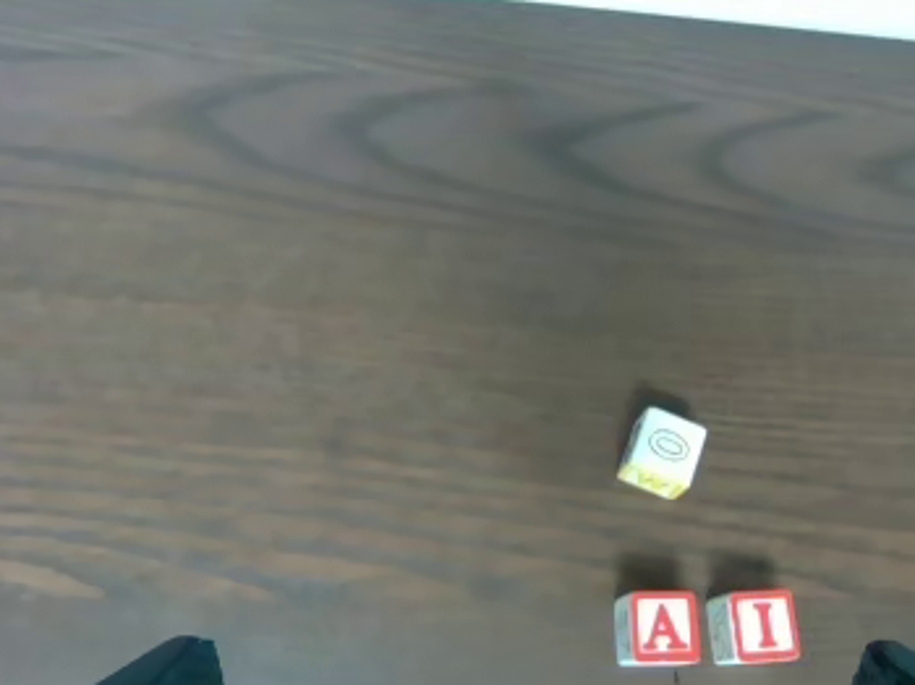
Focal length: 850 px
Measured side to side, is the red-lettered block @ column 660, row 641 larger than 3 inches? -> No
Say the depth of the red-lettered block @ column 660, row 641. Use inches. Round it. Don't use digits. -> Fourteen inches
